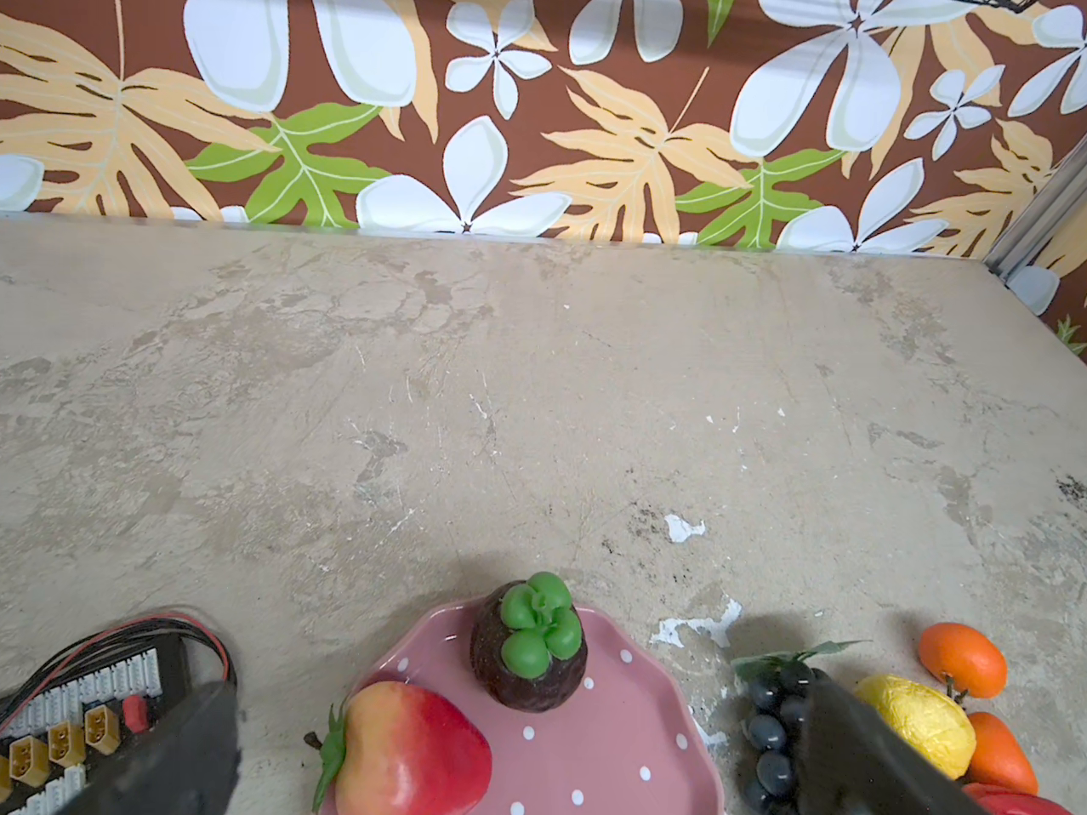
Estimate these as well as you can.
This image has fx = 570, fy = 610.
How much distance separates the camera from the green-topped mangosteen at 532,652? about 27.3cm
How much distance separates the camera from the red apple at 412,766? about 24.3cm
How broad is the green-topped mangosteen at 532,652? about 5.8cm
Between the red apple at 412,766 and the green-topped mangosteen at 532,652, how far is it? about 6.8cm
